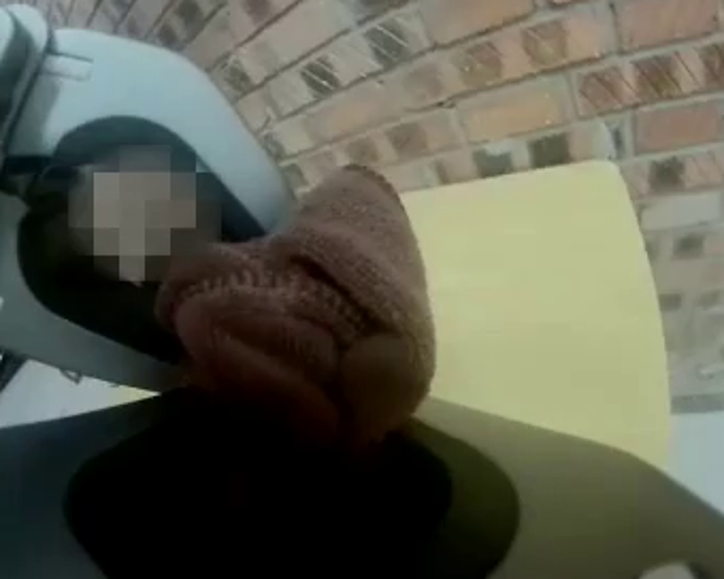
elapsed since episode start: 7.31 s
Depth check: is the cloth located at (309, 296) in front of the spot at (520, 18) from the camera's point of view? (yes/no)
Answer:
Yes.
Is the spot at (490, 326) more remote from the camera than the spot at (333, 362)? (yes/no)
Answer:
Yes.
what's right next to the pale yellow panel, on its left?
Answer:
A bunched-up reddish-brown cloth is next to it, partly overlapping it.
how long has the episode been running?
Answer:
It has been running for 7.31 s.
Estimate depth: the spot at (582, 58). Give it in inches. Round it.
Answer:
10 inches.
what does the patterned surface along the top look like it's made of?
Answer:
It looks like brick, or a printed brick pattern.
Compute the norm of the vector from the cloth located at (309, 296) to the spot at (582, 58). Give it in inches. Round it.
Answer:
14 inches.
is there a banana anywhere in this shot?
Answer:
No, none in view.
